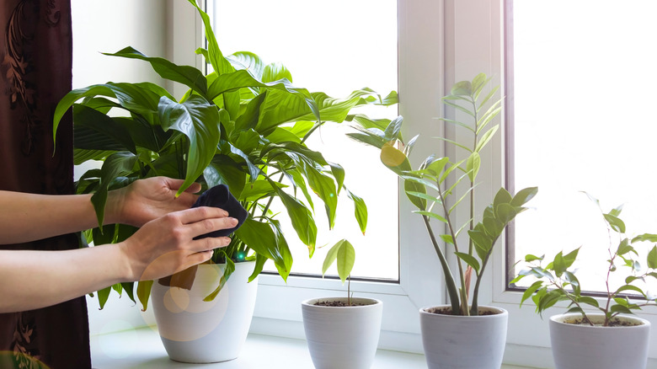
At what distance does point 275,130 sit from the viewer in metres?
1.07

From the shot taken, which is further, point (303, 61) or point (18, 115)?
point (303, 61)

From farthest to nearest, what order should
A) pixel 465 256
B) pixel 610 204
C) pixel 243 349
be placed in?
pixel 243 349 > pixel 610 204 > pixel 465 256

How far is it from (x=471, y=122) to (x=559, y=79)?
20 centimetres

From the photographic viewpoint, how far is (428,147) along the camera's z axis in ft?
3.91

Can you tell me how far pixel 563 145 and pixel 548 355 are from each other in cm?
43

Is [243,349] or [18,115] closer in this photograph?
[18,115]

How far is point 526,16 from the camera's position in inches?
45.2

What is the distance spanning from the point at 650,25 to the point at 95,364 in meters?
1.36

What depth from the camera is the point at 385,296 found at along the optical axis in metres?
1.24

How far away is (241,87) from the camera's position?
36.4 inches

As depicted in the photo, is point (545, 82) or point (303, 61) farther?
point (303, 61)

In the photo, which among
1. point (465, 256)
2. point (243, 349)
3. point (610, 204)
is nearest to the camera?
point (465, 256)

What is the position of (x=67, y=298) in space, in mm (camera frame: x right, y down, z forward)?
(-383, 167, 786)

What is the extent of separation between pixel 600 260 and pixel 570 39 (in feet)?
1.50

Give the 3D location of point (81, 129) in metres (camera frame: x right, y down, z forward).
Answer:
(-0.49, -0.11, 1.07)

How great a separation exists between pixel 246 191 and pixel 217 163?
143mm

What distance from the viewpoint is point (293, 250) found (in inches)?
57.5

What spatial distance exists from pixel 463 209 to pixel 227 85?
56cm

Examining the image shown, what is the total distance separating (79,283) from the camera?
2.54 ft

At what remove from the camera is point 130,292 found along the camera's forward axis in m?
1.11

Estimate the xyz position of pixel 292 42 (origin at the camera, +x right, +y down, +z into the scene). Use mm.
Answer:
(-99, -392, 1479)

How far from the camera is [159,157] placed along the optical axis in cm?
99
